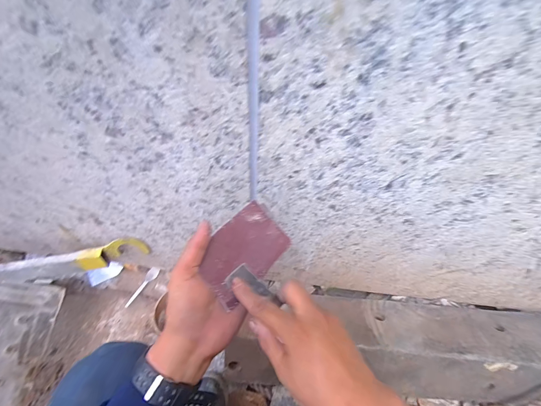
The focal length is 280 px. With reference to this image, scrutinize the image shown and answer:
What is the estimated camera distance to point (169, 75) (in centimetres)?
33.0

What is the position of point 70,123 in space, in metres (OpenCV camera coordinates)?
(-0.294, -0.117, 0.404)

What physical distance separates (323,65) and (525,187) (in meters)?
0.366

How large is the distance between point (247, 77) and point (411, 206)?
1.134ft

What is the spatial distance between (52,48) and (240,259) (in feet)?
1.076

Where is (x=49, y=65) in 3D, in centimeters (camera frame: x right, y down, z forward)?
(-26.8, -16.6, 33.4)

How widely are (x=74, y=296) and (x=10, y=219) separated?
0.982 feet

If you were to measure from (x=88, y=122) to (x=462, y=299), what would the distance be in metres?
0.964

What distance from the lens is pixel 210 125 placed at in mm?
382

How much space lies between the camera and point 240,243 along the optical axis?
334 millimetres

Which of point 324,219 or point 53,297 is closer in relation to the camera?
point 324,219

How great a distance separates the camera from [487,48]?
0.274 metres

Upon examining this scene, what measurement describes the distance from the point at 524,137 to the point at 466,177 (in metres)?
0.082

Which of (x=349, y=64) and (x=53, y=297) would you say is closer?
(x=349, y=64)

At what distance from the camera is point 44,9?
11.28 inches

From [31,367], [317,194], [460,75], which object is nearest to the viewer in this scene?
[460,75]

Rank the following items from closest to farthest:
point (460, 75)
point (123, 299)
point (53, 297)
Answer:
point (460, 75)
point (53, 297)
point (123, 299)

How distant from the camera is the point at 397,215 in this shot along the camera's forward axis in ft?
1.629

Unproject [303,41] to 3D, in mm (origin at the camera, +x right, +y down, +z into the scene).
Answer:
(34, -168, 285)

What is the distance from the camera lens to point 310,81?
32.0 centimetres

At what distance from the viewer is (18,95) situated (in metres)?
0.373

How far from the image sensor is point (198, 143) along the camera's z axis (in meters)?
0.412

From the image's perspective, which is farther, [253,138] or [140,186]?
[140,186]
